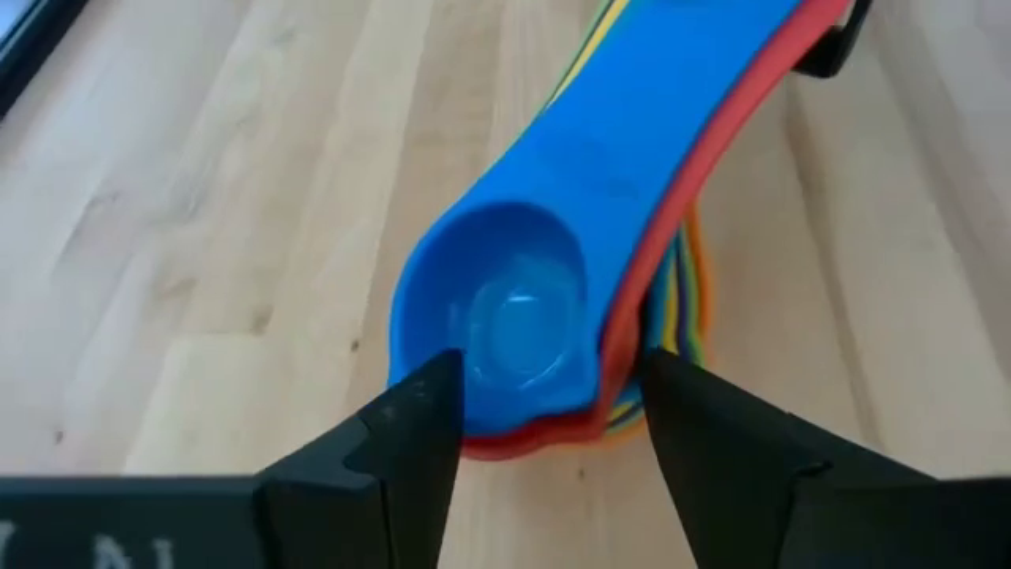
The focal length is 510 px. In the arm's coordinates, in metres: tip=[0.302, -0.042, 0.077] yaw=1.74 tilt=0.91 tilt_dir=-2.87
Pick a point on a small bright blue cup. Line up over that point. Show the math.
Small bright blue cup: pixel (503, 332)
Spot straight below the gripper: (572, 465)
Error right in the image ~ -0.011 m
Error up in the image ~ 0.011 m
Image right, in the arm's axes = (cos(yaw), sin(yaw)) = (cos(1.74), sin(1.74)) = (-0.168, 0.986)
Image up, in the arm's axes = (-sin(yaw), cos(yaw)) = (-0.986, -0.168)
Move = error right * image right + error up * image up = -0.011 * (-0.168, 0.986) + 0.011 * (-0.986, -0.168) = (-0.009, -0.013) m
Goal = tip + move = (0.302, -0.042) + (-0.009, -0.013) = (0.293, -0.055) m
Length of the move = sqrt((-0.009)**2 + (-0.013)**2) = 0.016 m
Lined up before moving (within 0.02 m)? 0.016 < 0.02, so yes
